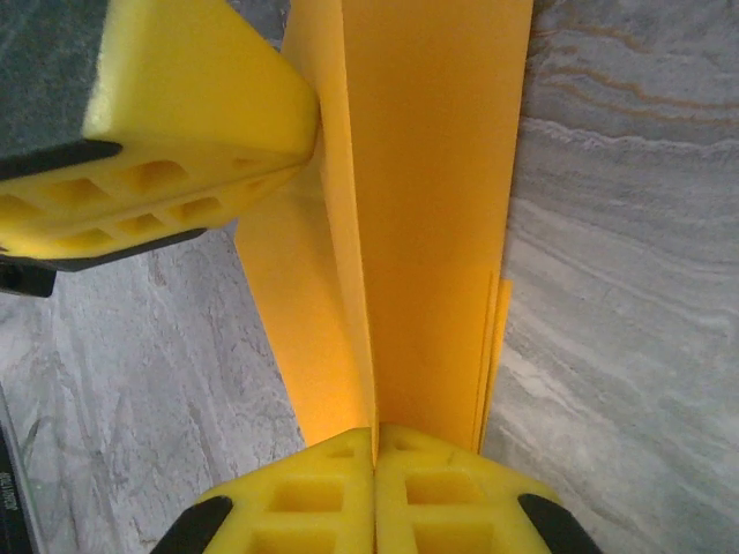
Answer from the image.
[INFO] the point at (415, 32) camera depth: 8.8 cm
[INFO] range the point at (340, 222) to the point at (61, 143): 5.3 cm
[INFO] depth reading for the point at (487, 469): 7.1 cm
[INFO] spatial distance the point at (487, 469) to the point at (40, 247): 9.3 cm
